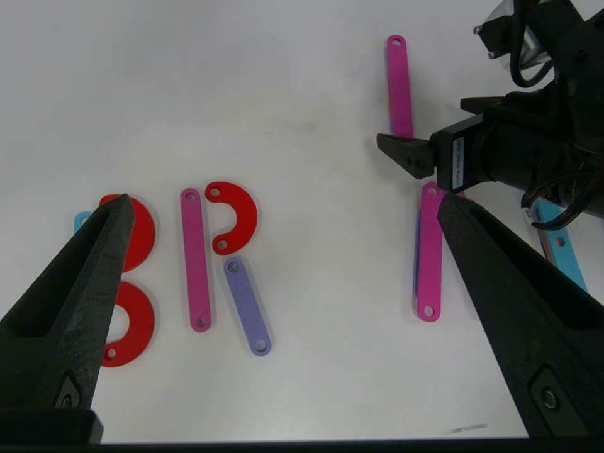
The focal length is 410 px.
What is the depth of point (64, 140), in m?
0.393
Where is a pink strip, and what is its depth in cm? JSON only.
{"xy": [190, 197], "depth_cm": 38.0}
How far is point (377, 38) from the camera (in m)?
0.446
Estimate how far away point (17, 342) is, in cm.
7.4
